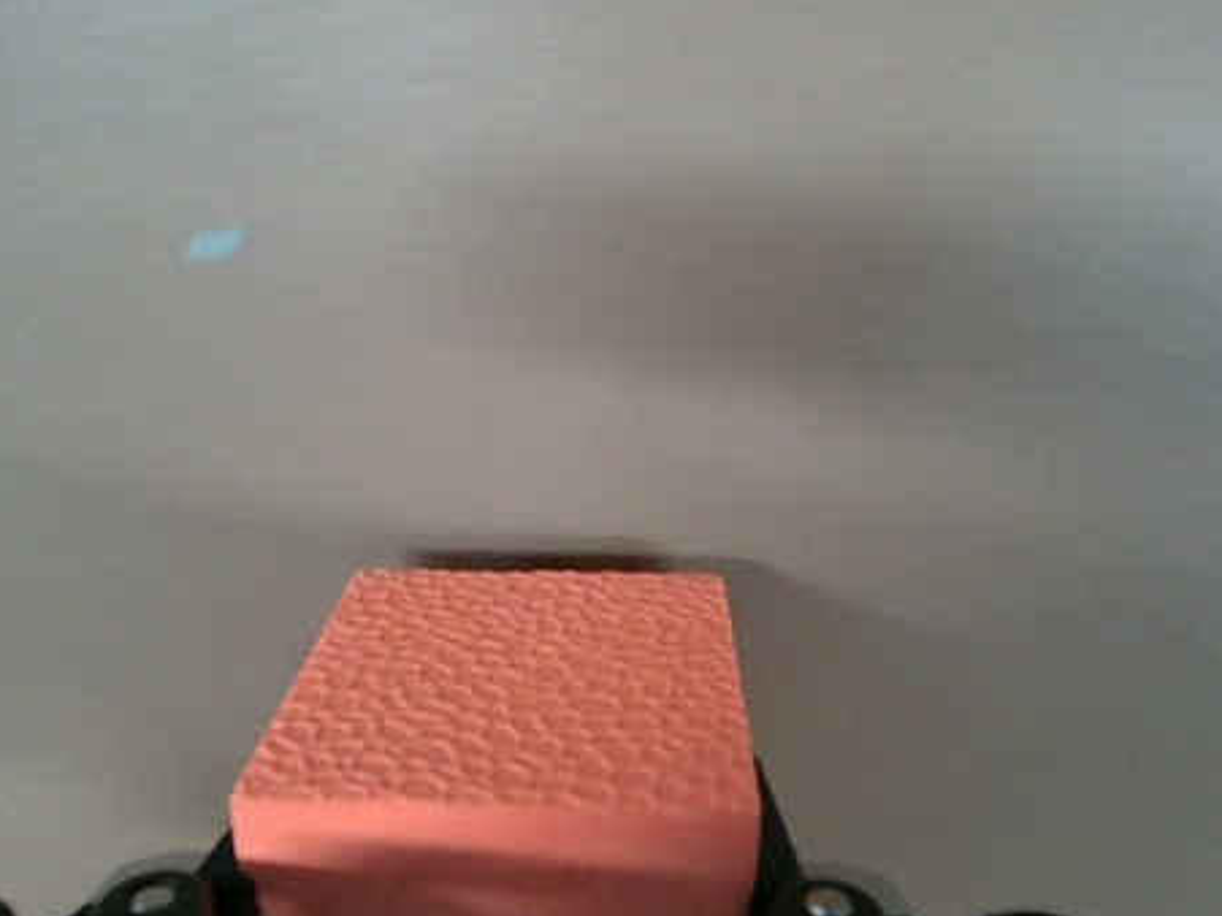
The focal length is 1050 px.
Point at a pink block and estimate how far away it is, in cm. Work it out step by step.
Position in the image: (499, 803)
Endpoints: (234, 823), (757, 823)
Span in the image = 757 - 234 = 523 px
Physical span ≈ 5.7 cm
Depth = focal length * physical span / span in the image = 1050 * 5.7 / 523 = 11.4 cm
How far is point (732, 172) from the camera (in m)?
0.163
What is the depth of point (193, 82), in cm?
16.5
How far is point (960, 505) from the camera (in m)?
0.175
